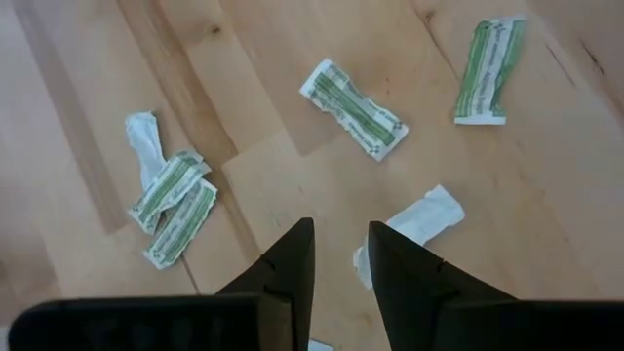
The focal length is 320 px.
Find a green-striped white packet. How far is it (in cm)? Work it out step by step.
Pixel: (375, 128)
Endpoints: (312, 73), (394, 146)
Size in the image = sqrt((394 - 312)^2 + (146 - 73)^2) = 110 px
Real size ≈ 5.7 cm
Distance from the camera = focal length * real size / size in the image = 320 * 5.7 / 110 = 16.6 cm
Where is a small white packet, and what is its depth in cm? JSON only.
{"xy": [434, 214], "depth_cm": 15.2}
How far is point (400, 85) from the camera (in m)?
0.16
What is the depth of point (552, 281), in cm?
14.0
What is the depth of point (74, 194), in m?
0.20
